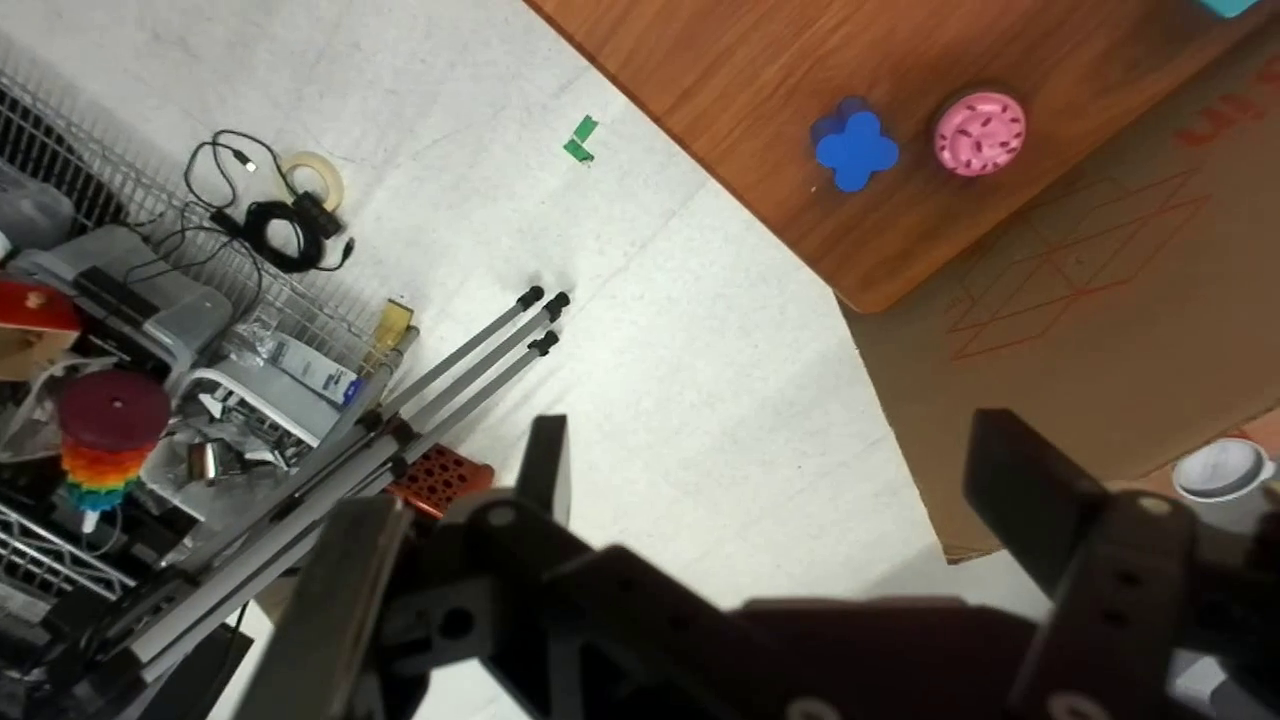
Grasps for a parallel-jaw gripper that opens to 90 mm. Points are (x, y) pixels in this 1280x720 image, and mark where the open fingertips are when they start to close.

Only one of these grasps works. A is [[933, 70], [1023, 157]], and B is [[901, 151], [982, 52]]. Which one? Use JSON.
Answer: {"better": "A", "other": "slips"}

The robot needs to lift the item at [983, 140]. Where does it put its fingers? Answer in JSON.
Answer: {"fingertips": [[919, 166], [1024, 79]]}

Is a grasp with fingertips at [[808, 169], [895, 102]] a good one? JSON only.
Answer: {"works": true}

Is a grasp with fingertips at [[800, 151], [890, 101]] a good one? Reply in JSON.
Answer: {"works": true}

